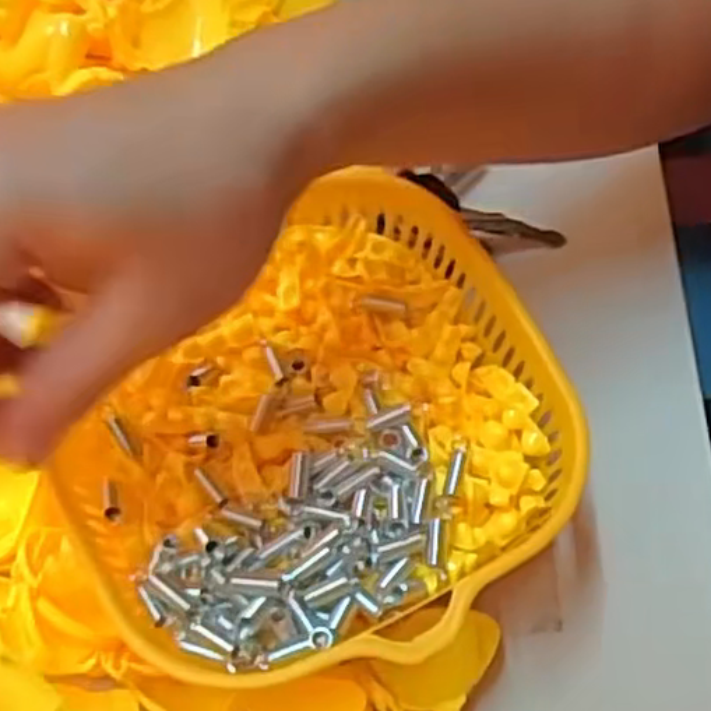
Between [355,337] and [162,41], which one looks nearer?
[355,337]

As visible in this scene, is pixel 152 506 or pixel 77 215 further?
pixel 152 506

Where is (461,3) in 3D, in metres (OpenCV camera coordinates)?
(0.030, -0.099, 0.278)

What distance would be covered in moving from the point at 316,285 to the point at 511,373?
0.081 meters

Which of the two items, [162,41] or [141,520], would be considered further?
[162,41]

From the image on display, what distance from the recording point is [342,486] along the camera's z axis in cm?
31.5

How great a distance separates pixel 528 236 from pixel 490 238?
0.058ft

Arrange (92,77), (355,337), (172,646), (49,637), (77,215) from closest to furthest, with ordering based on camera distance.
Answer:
(77,215) → (172,646) → (49,637) → (355,337) → (92,77)

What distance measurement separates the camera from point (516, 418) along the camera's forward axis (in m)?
0.325

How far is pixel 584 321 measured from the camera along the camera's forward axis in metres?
0.420

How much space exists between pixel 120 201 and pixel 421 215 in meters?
0.153

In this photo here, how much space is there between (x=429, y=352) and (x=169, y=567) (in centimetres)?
12.3

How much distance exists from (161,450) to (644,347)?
0.217m

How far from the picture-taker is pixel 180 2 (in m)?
0.424

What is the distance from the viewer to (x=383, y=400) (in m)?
0.333

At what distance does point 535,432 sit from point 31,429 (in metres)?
0.168

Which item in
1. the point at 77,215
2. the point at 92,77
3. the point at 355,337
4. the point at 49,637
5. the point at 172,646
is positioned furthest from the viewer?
the point at 92,77

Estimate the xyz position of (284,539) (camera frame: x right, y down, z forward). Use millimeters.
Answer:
(-24, 62, 309)

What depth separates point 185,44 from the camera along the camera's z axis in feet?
1.393

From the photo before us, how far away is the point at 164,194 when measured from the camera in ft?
0.740

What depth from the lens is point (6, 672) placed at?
0.224 metres

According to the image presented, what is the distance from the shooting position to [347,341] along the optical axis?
1.131 feet

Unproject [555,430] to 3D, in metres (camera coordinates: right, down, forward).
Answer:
(0.070, 0.026, 0.321)
